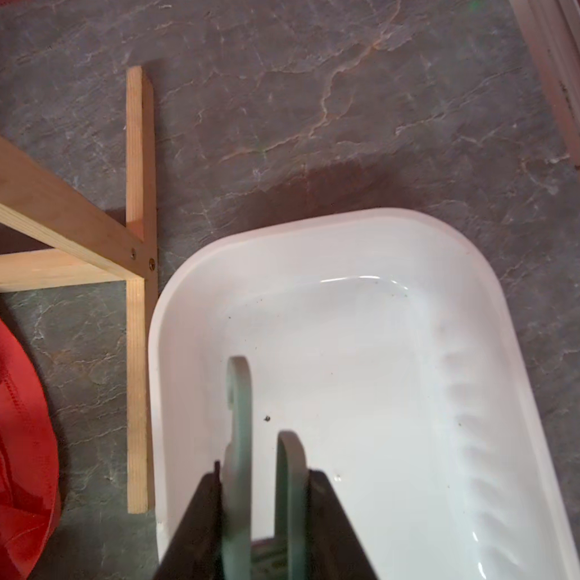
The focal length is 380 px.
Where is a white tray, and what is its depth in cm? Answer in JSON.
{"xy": [357, 306], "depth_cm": 23.1}
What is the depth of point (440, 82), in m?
0.266
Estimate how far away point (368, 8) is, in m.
0.285
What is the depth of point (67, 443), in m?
0.246
